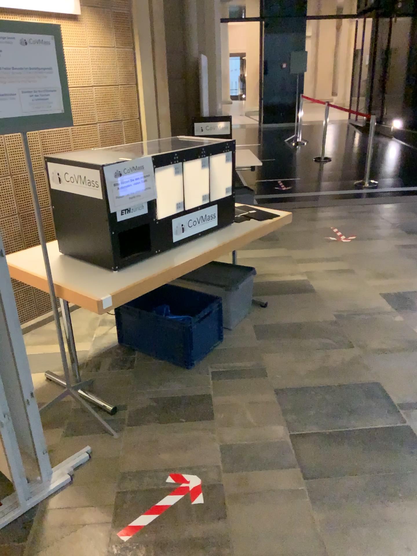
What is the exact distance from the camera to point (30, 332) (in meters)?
3.24

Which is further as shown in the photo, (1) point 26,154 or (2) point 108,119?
(2) point 108,119

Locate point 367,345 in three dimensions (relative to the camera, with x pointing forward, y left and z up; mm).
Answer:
(2910, -1007, -464)

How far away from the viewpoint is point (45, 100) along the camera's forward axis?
187 cm

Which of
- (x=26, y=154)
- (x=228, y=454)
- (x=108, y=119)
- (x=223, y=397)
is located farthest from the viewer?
(x=108, y=119)

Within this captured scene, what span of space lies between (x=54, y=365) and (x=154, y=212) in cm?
117

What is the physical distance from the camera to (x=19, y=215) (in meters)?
3.00

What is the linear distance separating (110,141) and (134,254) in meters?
1.56

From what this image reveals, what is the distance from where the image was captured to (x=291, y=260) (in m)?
4.32

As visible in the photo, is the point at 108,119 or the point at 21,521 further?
the point at 108,119

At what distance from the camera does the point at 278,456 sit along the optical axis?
6.82 feet

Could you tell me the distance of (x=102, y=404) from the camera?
2447 mm

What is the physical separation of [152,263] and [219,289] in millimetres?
873

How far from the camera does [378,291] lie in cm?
363

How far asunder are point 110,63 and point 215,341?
217 cm

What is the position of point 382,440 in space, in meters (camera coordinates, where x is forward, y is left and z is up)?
(2.13, -0.81, -0.78)

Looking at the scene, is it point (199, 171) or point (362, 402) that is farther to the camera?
point (199, 171)

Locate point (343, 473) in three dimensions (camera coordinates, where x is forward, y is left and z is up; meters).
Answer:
(1.97, -0.58, -0.86)

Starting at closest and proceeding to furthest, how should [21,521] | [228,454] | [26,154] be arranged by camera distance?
[21,521], [228,454], [26,154]

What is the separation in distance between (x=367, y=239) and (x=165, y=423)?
11.0 ft

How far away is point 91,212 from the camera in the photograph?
7.27 feet

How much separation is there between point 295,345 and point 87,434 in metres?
1.39

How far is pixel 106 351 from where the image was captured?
2.97 m
